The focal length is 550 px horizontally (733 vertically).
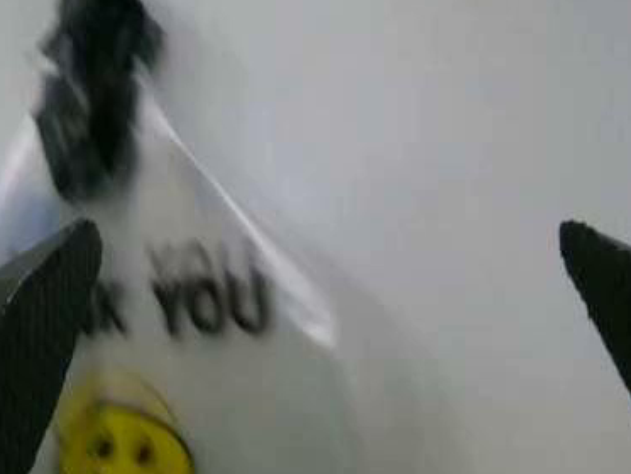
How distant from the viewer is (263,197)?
383 mm

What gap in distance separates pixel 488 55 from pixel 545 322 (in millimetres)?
143

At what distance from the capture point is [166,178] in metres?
0.356

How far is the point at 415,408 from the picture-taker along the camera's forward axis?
1.321 feet

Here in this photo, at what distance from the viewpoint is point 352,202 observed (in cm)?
38.6

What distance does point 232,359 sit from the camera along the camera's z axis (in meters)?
0.360

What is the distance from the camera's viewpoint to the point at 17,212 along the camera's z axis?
35.9cm

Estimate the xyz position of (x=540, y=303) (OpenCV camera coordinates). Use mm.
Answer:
(154, 34, 392)

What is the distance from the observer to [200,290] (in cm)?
35.7

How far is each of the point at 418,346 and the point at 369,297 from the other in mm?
44

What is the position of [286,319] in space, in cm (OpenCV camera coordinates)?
(-2.0, 4.0, 36.0)

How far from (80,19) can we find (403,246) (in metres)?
0.245

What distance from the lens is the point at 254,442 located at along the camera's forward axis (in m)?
0.365

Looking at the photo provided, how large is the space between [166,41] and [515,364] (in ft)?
0.972

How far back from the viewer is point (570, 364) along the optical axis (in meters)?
0.397

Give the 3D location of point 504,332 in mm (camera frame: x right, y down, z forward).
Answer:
(130, 50, 395)

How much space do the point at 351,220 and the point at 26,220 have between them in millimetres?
222

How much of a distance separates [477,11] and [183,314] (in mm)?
245
